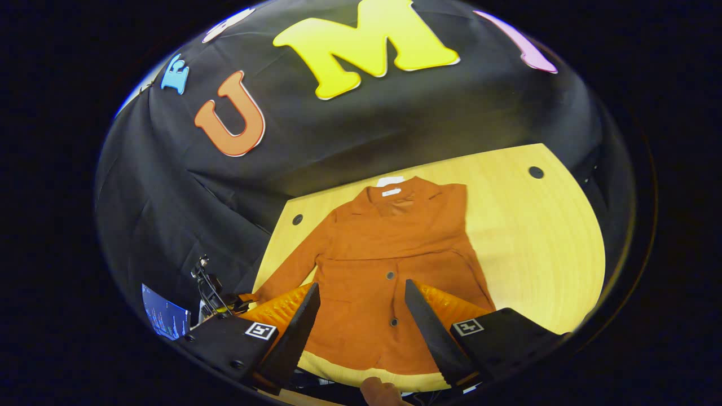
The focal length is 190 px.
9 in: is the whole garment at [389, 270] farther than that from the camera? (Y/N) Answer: Y.
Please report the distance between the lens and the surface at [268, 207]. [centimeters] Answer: 84.8 cm.
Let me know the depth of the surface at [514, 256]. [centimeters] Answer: 27.3 cm.
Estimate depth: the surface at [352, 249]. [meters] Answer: 0.463 m.
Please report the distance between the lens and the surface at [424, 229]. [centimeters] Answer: 40.7 cm.
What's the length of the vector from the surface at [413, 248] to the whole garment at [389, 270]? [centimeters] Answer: 7.8 cm.
